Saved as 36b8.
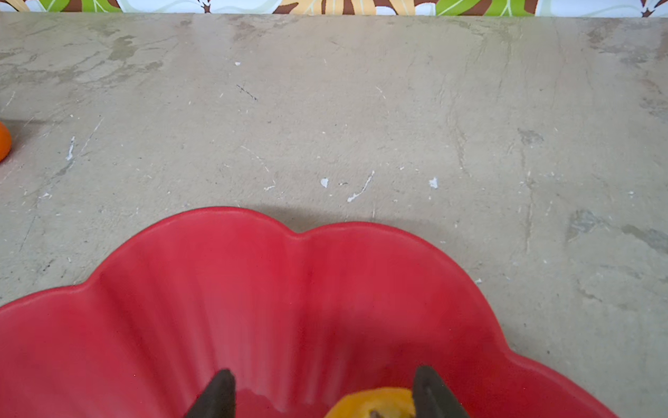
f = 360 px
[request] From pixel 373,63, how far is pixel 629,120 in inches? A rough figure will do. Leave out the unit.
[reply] 8
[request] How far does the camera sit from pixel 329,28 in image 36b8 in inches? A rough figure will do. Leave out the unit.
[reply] 14
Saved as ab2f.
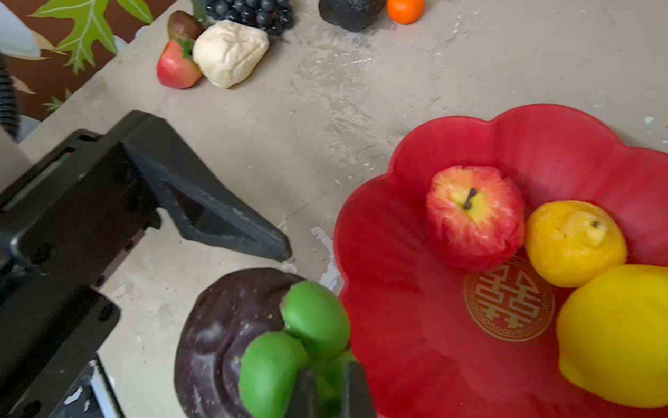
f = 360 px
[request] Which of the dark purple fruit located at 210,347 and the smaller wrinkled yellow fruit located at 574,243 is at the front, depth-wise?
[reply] dark purple fruit
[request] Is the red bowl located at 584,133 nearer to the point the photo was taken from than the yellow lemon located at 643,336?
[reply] no
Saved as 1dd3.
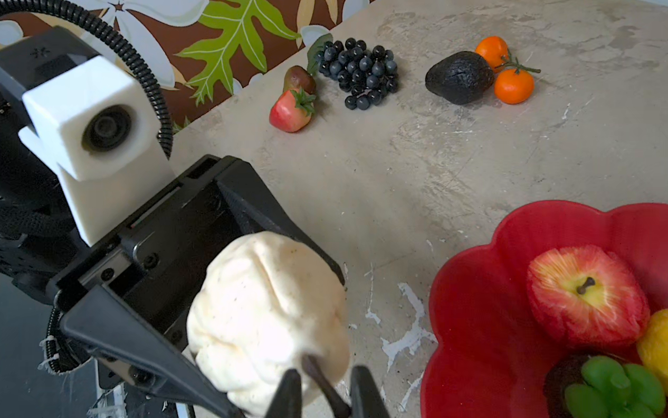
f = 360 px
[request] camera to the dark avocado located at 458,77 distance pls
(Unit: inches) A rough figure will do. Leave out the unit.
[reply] 17
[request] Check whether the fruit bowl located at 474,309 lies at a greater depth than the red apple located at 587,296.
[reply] yes
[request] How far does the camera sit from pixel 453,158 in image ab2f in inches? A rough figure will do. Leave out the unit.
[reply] 12
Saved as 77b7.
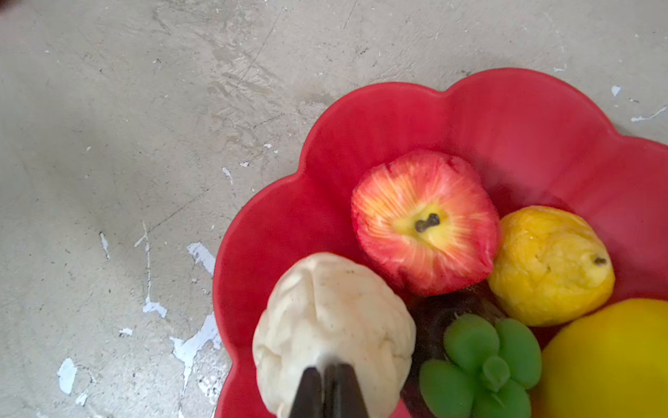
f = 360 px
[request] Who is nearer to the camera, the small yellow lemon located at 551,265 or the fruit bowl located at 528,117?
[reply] small yellow lemon
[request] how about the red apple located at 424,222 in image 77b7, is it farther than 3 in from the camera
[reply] yes
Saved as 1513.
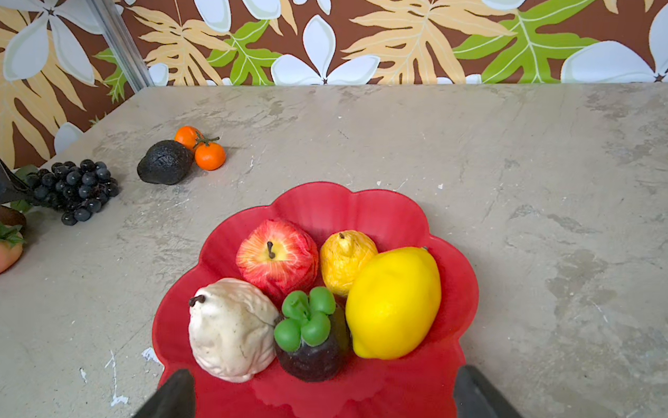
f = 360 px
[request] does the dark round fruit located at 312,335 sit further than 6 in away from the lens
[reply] yes
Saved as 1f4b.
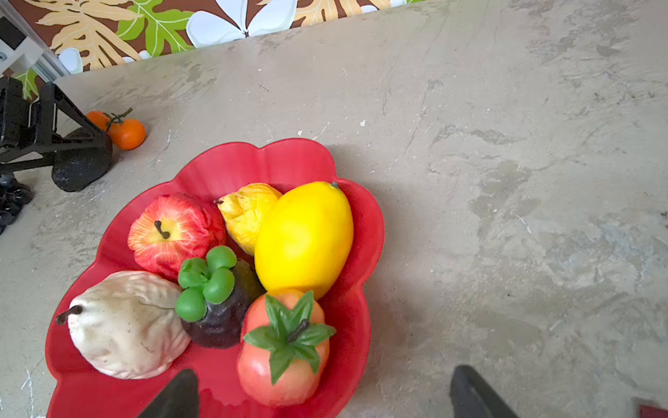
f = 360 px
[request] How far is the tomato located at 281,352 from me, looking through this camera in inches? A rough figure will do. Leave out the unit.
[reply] 7
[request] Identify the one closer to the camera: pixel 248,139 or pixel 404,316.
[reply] pixel 404,316
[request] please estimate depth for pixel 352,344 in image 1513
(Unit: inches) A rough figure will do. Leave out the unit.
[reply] 11
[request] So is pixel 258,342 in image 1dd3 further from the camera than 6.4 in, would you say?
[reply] no
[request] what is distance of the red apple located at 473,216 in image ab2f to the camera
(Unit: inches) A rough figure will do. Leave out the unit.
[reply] 9
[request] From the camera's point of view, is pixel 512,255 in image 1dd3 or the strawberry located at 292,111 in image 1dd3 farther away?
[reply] strawberry located at 292,111 in image 1dd3
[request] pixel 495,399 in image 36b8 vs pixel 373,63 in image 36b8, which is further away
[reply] pixel 373,63 in image 36b8
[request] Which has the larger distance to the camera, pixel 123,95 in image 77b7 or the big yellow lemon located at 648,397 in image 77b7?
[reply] pixel 123,95 in image 77b7
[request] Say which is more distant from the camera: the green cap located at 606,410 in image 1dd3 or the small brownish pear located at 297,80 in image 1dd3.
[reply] small brownish pear
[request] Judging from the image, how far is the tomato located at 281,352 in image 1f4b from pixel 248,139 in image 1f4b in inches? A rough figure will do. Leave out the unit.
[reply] 11
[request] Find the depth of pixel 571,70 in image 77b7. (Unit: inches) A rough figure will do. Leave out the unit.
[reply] 10
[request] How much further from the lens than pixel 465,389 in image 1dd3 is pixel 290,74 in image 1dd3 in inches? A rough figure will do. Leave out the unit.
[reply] 10
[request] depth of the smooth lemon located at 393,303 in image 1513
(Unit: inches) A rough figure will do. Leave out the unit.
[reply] 10
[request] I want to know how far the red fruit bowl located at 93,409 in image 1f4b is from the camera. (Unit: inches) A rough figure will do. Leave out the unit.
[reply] 9
